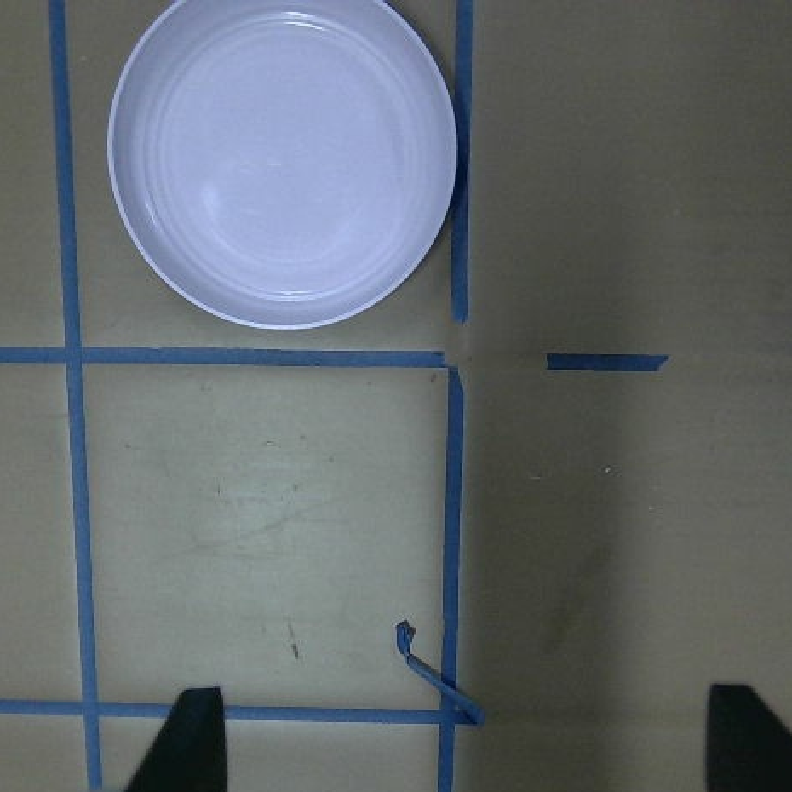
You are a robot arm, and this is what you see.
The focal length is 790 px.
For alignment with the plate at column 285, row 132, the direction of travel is left.
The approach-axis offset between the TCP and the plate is 32.5 cm.
